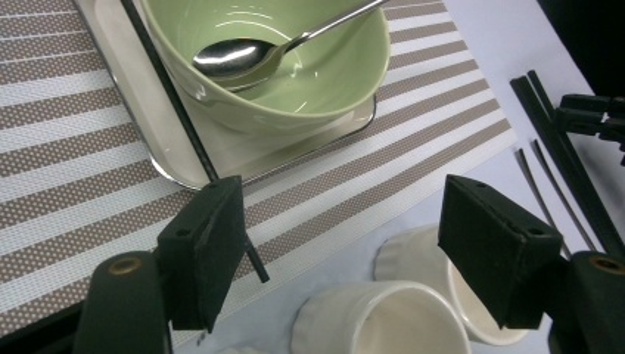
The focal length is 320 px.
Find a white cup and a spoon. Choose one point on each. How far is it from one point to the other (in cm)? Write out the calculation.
White cup: pixel (389, 317), depth: about 17.5 cm
Spoon: pixel (238, 62), depth: about 17.4 cm
Offset in the image plane: about 16.2 cm
Depth offset = 17.5 - 17.4 = 0.1 cm
Total distance = sqrt(offset in the image plane^2 + depth offset^2) = sqrt(16.2^2 + 0.1^2) = 16.2 cm
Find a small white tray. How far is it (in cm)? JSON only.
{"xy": [246, 155], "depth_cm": 19.1}
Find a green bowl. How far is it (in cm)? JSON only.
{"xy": [329, 77], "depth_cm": 20.4}
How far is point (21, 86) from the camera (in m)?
0.156
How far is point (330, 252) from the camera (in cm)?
19.9
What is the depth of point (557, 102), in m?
0.368
